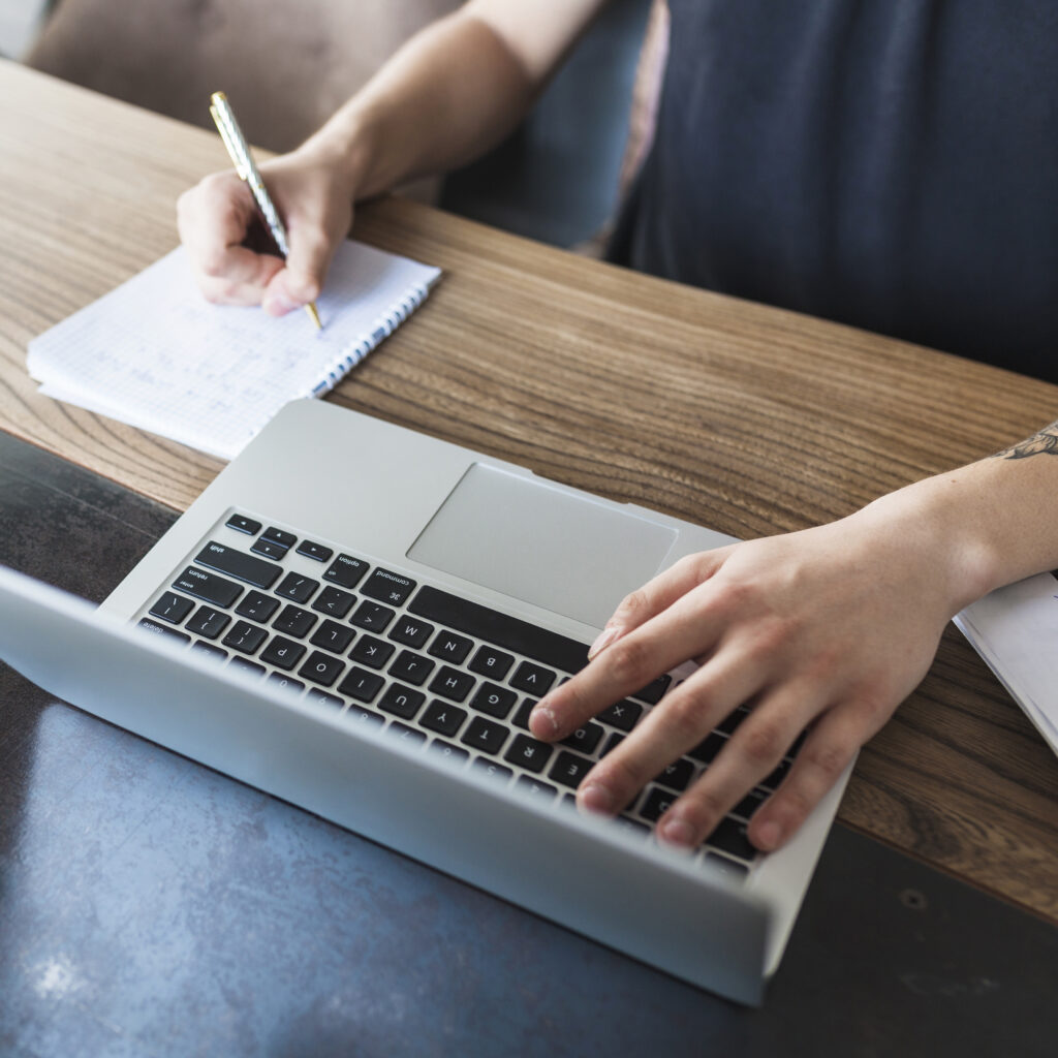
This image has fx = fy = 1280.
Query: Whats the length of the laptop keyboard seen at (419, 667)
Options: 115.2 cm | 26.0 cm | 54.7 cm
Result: 26.0 cm
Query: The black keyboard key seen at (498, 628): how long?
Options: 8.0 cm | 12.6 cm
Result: 8.0 cm
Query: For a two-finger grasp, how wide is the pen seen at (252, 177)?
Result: 1.1 cm.
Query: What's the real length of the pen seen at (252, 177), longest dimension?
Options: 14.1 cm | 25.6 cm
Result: 14.1 cm
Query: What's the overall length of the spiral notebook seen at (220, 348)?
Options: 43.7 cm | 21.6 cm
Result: 21.6 cm
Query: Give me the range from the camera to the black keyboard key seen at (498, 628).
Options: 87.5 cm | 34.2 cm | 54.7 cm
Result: 54.7 cm
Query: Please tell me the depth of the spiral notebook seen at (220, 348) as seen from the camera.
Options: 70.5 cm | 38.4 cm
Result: 70.5 cm
